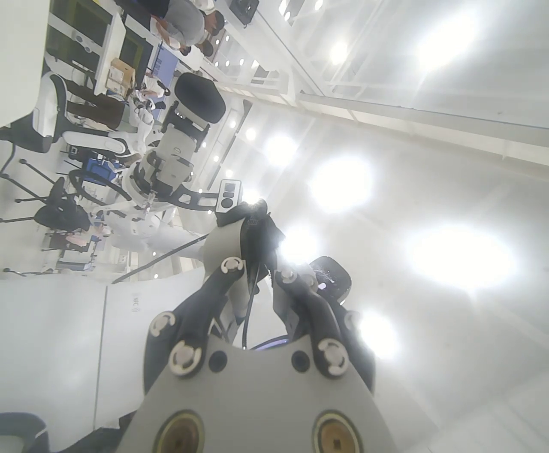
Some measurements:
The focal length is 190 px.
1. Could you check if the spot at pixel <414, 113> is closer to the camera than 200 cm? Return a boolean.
False
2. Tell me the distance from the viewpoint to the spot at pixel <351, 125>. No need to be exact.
About 433 cm.
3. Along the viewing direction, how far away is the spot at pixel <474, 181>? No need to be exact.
About 322 cm.
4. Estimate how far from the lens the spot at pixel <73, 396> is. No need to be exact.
About 24 cm.
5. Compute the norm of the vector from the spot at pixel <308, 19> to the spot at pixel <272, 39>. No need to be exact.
About 143 cm.
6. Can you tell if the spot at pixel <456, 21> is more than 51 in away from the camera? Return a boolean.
True
